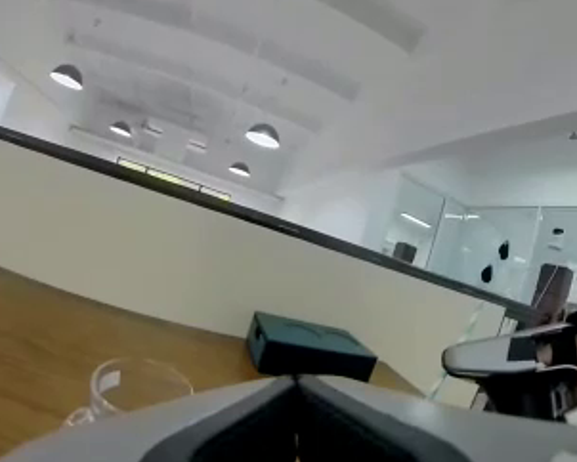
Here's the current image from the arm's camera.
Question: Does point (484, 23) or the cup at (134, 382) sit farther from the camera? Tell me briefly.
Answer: Between point (484, 23) and the cup at (134, 382), the object deeper in the scene is point (484, 23).

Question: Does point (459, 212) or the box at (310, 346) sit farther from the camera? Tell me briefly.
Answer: Between point (459, 212) and the box at (310, 346), the object deeper in the scene is point (459, 212).

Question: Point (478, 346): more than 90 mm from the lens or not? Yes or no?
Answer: yes

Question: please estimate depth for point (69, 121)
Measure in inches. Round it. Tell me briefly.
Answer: The distance between the lens and point (69, 121) is 183 in.

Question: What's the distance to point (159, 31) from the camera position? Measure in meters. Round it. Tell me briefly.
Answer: Looking through the camera, point (159, 31) is about 3.61 m away.

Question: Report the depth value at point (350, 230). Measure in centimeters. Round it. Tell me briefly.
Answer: The camera sees point (350, 230) at a depth of 407 cm.

